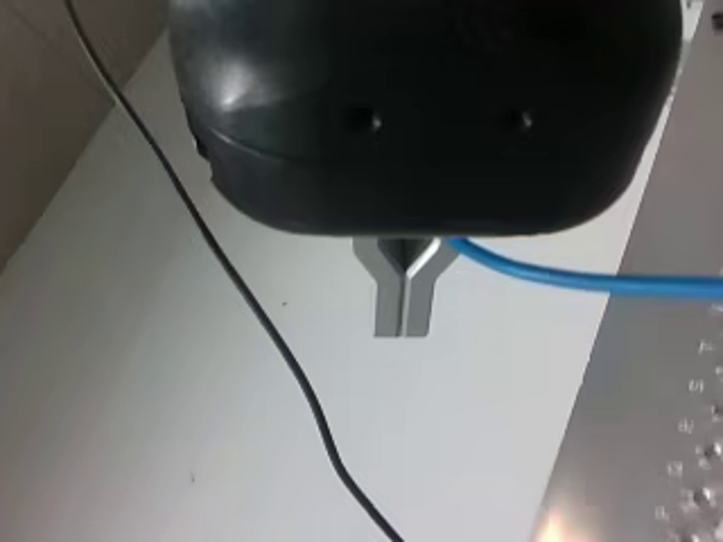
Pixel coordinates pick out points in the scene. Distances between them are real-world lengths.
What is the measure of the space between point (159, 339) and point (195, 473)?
1.362ft

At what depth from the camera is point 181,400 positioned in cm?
148.8

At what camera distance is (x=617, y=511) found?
0.958ft

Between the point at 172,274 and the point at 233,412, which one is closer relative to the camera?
the point at 233,412

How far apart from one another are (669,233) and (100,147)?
7.571 ft

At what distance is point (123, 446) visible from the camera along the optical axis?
1498 mm

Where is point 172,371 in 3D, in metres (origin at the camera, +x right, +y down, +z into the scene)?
(-0.432, 0.230, 1.558)

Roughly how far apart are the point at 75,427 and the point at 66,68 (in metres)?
1.206

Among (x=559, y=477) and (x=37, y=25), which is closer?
(x=559, y=477)

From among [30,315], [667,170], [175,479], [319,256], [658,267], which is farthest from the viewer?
[30,315]

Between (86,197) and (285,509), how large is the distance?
56.13 inches

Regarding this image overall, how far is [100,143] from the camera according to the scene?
2384 millimetres

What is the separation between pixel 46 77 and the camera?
2.163m

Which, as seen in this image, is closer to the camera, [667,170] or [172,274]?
[667,170]

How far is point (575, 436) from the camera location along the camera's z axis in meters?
0.318

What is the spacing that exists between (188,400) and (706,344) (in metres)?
1.301

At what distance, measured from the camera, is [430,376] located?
1304 millimetres

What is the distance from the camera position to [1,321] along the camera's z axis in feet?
6.739

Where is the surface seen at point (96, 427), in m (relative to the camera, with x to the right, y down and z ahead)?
(-0.618, 0.366, 1.581)

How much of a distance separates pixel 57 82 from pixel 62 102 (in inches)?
2.49

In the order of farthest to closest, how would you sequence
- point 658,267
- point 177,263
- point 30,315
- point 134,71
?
point 134,71, point 30,315, point 177,263, point 658,267

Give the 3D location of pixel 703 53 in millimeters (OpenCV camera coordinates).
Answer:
(201, -128, 413)

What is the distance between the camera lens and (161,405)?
1.511 meters
